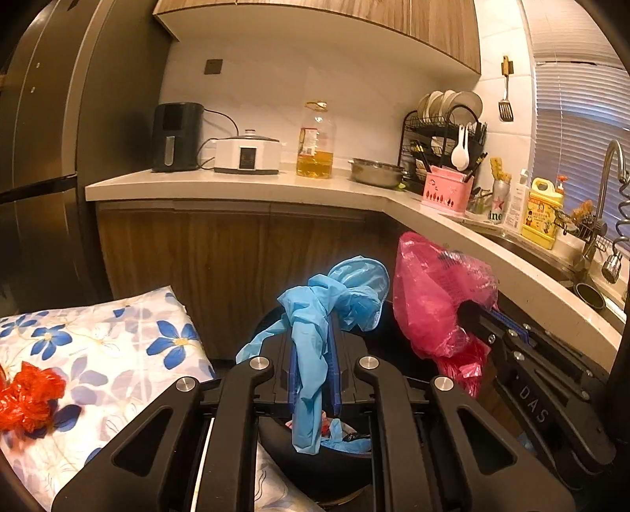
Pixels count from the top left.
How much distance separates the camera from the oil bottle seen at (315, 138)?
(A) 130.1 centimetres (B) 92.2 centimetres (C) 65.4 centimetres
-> B
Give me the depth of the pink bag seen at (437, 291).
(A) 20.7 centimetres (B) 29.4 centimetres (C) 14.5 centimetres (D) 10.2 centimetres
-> C
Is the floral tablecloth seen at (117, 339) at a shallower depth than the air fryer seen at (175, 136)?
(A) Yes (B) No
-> A
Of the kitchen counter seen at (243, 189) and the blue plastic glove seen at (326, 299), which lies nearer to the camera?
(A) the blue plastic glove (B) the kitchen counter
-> A
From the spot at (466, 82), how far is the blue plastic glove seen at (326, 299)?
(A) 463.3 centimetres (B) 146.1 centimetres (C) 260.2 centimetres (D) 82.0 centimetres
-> B
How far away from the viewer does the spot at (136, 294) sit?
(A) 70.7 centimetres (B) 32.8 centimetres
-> A
